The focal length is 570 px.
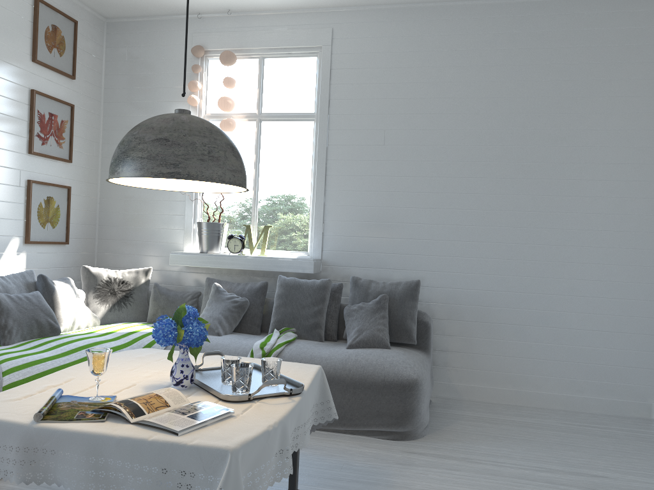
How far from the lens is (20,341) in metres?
4.17

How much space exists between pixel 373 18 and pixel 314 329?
3.03 metres

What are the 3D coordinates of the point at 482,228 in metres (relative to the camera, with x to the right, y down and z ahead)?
(1.44, -0.25, 5.23)

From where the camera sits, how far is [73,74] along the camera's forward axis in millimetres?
5608

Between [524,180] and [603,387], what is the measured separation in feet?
6.45

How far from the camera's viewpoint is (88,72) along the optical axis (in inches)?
231

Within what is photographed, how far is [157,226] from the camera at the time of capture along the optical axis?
598 cm

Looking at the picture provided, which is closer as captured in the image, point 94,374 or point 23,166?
point 94,374

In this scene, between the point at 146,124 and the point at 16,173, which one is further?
the point at 16,173

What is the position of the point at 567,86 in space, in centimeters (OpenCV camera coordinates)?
(215, -151, 506)

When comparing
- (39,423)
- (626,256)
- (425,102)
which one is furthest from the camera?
(425,102)

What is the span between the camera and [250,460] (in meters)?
1.87

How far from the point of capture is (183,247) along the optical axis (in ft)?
19.3

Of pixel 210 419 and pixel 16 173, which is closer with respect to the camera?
pixel 210 419

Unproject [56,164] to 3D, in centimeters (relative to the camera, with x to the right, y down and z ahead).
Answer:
(-262, -87, 548)

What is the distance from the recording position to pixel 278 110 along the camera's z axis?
5740 mm

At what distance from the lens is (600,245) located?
500cm

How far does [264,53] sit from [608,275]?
3.89 metres

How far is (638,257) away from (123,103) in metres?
5.29

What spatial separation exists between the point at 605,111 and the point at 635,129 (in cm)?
29

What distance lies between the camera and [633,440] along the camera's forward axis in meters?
4.27

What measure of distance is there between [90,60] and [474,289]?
4534 millimetres

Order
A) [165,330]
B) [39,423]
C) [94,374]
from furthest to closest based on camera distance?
[165,330] → [94,374] → [39,423]
